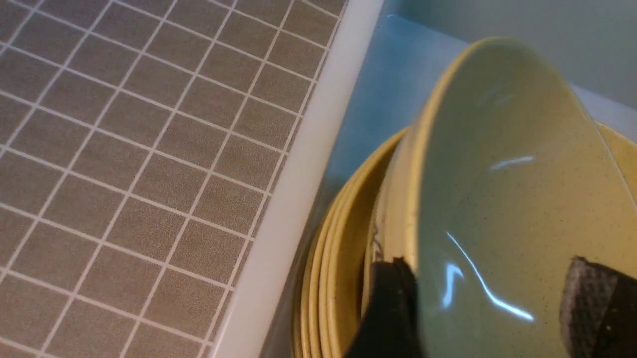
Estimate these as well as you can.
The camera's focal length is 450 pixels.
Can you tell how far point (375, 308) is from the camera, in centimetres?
9.3 cm
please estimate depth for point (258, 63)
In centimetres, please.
39.3 cm
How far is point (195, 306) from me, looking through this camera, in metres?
0.305 m
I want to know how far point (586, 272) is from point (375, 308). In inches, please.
2.3 in
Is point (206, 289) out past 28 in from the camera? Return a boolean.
false
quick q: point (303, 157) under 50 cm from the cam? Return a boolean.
true
